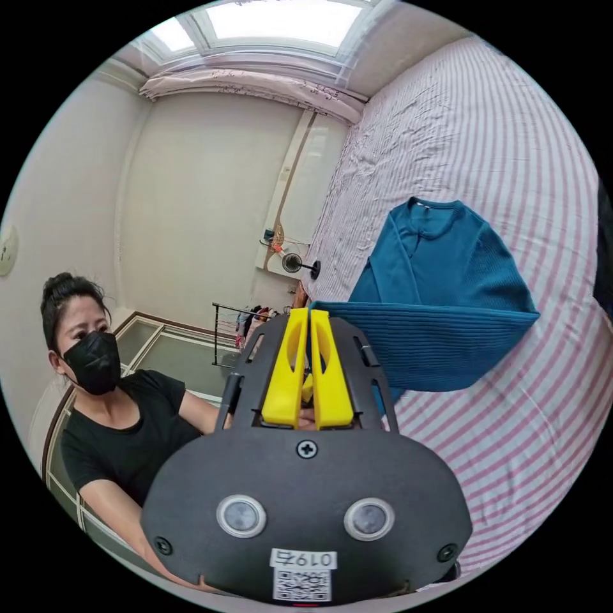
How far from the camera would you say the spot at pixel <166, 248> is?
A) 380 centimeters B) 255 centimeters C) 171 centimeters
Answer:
C) 171 centimeters
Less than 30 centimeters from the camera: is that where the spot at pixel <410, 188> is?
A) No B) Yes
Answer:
A) No
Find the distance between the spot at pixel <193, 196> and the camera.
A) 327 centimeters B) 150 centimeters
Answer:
B) 150 centimeters
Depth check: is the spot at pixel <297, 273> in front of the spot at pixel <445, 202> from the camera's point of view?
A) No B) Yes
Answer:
A) No
